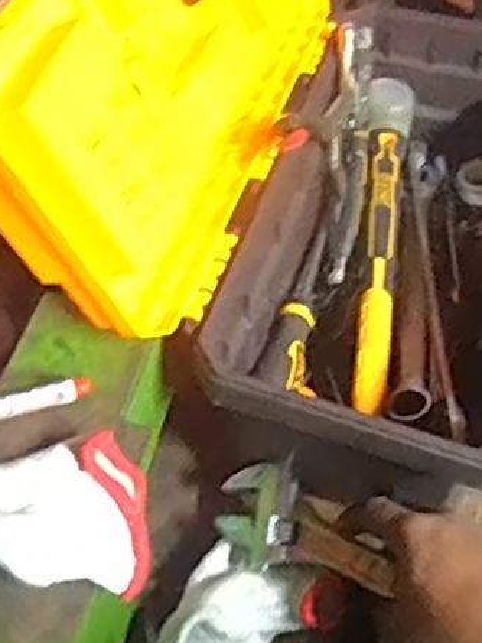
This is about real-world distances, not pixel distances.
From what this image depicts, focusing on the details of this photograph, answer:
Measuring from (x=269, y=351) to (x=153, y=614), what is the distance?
0.20 metres

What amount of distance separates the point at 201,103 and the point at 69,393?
0.24 m

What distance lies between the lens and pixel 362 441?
52.0cm

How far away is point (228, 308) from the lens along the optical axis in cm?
58.7

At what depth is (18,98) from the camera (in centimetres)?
46.1

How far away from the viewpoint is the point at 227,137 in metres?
0.66

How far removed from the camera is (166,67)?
23.38 inches

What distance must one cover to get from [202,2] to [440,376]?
1.066ft

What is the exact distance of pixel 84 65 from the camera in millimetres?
505

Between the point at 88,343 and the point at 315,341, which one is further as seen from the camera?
the point at 315,341

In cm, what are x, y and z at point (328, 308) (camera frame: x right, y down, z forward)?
(7.3, -1.2, 74.0)

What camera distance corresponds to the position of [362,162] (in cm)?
74.2

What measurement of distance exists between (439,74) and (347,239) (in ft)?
0.62

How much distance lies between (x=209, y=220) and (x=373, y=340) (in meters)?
0.15

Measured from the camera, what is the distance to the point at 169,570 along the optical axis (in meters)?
0.63

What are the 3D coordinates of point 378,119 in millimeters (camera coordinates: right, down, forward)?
(120, -176, 762)

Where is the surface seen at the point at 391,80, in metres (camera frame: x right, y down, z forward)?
(0.134, -0.214, 0.776)

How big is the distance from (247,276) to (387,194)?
0.19 metres

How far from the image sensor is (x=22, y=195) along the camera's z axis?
0.47m
